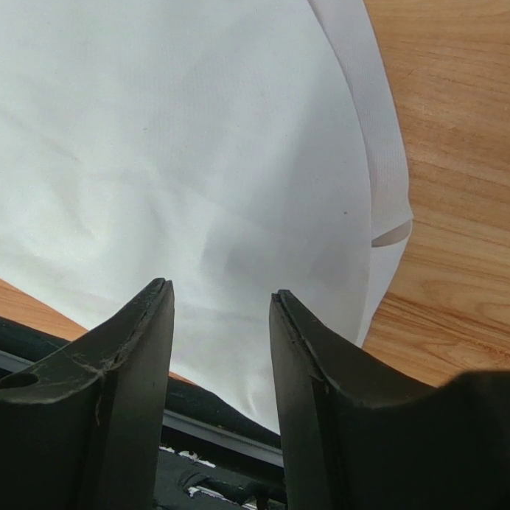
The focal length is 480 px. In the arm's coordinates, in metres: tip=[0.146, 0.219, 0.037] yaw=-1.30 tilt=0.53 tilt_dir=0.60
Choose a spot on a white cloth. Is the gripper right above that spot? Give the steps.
White cloth: at (102, 129)
Where the gripper would land: (235, 263)
Gap right in the picture ≈ -0.046 m
Gap up in the picture ≈ 0.048 m
Picture right, in the arm's axes = (cos(yaw), sin(yaw)) = (cos(-1.30), sin(-1.30)) = (0.267, -0.964)
Picture up, in the arm's axes = (-sin(yaw), cos(yaw)) = (0.964, 0.267)
Move = gap right × picture right + gap up × picture up = -0.046 × (0.267, -0.964) + 0.048 × (0.964, 0.267) = (0.034, 0.057) m
New position = tip + move = (0.146, 0.219) + (0.034, 0.057) = (0.180, 0.276) m
Length of the move = √(0.034² + 0.057²) = 0.066 m
Lined up (within 0.02 m)? 0.066 ≥ 0.02, so no
